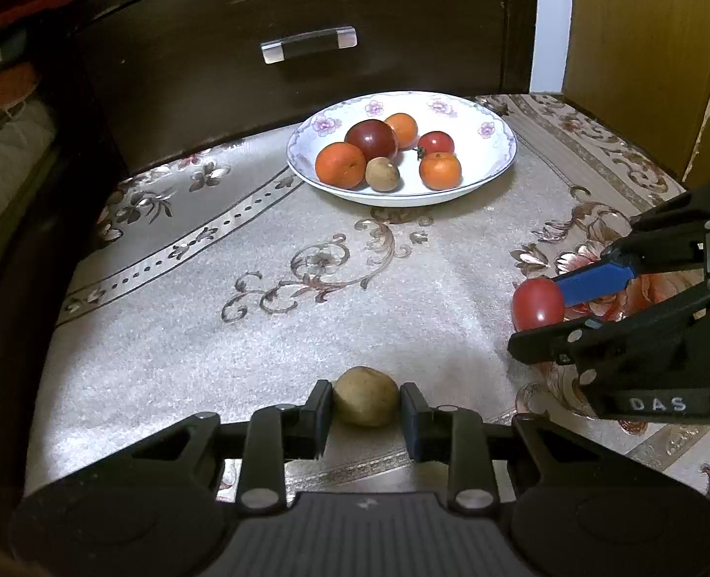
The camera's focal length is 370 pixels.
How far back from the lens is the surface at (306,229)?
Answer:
25.0 cm
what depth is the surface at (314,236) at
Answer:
24.5 cm
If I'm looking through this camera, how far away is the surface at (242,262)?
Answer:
23.6 cm
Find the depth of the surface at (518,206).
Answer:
24.4 cm
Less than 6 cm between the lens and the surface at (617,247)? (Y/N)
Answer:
N
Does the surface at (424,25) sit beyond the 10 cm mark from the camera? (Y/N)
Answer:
Y
